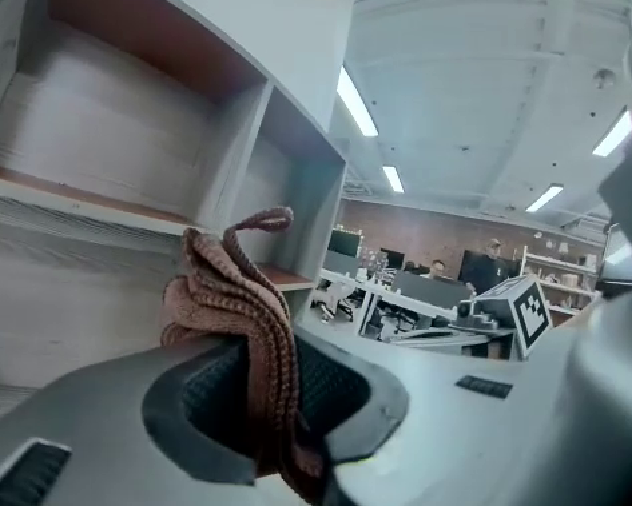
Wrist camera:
Tell me the distance from the camera to the spot at pixel x=349, y=314. Report lengths in m. Number only.
3.42
Guess how far the cloth @ x=233, y=295 is from the lens. Report lengths in m. Number only.
0.09
How far are the cloth @ x=233, y=295 and the spot at pixel x=321, y=406 from each other? Report lengths in m. Number only.
0.06
Say which is nearer to the lens: the spot at pixel x=321, y=406 or the spot at pixel x=342, y=54.
spot at pixel x=321, y=406
Does the camera see the spot at pixel x=397, y=99 at a greater distance than the spot at pixel x=253, y=335?
Yes
Let me know the depth of the spot at pixel x=349, y=240. Report lengths in m. Number only.
2.71
I need the actual distance from the spot at pixel x=253, y=335 to the spot at pixel x=349, y=240, not the on-screen one. Report lengths in m. Number only.
2.67
